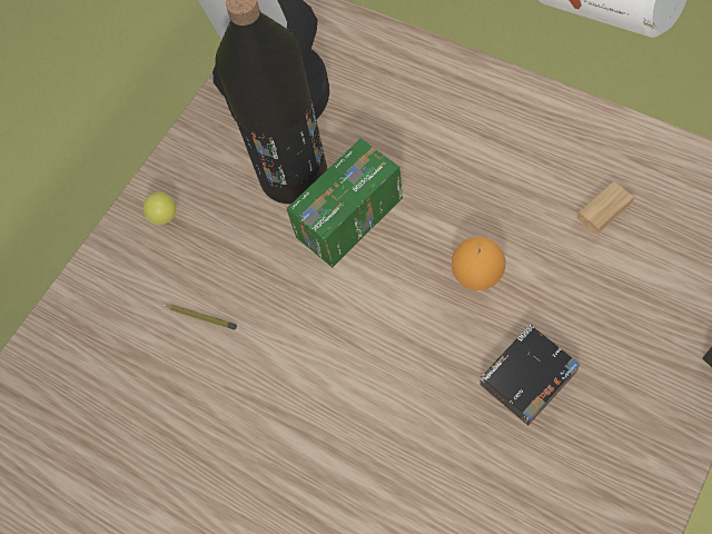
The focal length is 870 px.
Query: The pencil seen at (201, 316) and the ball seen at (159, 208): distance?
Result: Roughly 0.145m
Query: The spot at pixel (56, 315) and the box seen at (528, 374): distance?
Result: Roughly 0.562m
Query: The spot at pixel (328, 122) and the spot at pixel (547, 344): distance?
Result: Roughly 0.409m
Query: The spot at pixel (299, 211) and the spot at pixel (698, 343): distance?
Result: Roughly 0.466m
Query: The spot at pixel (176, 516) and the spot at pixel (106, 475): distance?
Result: Roughly 0.095m
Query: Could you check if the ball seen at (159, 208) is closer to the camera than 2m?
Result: Yes
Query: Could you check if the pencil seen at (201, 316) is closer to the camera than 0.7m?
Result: No
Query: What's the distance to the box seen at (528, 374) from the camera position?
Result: Roughly 0.934m
